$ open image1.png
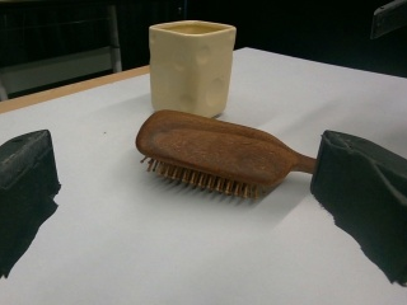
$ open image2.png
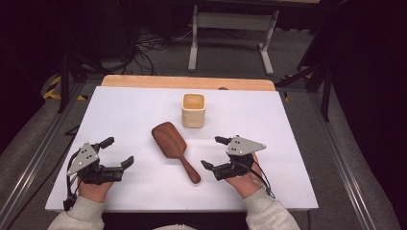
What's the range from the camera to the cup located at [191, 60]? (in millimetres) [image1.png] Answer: 295 millimetres
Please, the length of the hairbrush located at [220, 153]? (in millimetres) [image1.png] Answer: 126 millimetres
